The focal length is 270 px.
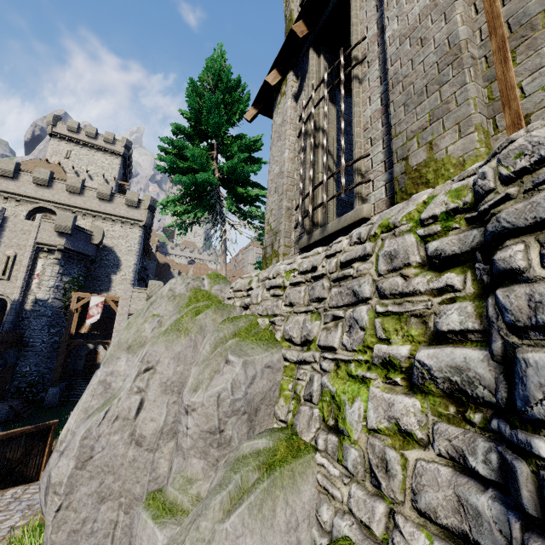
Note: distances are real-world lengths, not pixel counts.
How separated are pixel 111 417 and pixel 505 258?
4.96 metres

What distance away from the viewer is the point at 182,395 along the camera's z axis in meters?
3.71

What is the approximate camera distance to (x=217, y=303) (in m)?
6.03

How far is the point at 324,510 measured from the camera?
2.40 meters

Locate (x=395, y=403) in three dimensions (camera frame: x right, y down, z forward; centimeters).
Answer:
(97, 103, 215)

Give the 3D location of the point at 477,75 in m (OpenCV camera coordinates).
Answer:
(2.06, -1.98, 2.73)

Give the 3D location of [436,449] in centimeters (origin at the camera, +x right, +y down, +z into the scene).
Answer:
(107, 116, 179)

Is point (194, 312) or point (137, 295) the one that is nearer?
point (194, 312)

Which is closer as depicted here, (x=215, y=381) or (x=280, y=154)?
(x=215, y=381)

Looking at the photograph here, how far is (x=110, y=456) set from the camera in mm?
3781

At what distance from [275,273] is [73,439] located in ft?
13.1

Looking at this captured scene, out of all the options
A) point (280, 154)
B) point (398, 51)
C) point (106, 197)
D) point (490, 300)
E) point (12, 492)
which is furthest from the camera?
point (106, 197)

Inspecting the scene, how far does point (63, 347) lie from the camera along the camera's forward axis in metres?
24.3

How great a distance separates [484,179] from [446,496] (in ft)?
7.04

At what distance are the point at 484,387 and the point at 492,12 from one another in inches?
143

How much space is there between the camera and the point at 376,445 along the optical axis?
85.4 inches

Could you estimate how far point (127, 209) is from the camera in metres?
33.8

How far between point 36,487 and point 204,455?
1009cm

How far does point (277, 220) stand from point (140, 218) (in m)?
33.0

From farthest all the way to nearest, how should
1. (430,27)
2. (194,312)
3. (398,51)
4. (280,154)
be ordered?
(280,154), (194,312), (398,51), (430,27)

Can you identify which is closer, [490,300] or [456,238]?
[490,300]

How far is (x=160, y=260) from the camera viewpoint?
231 feet

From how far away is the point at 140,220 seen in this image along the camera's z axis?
34.2 metres
